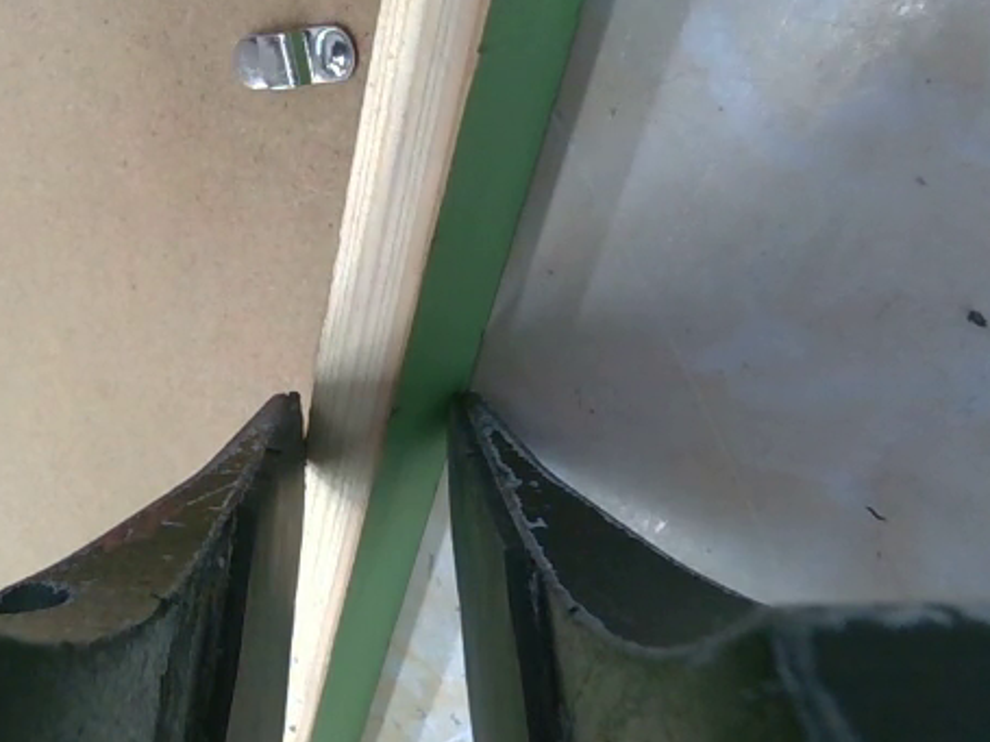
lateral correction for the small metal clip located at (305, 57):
Left
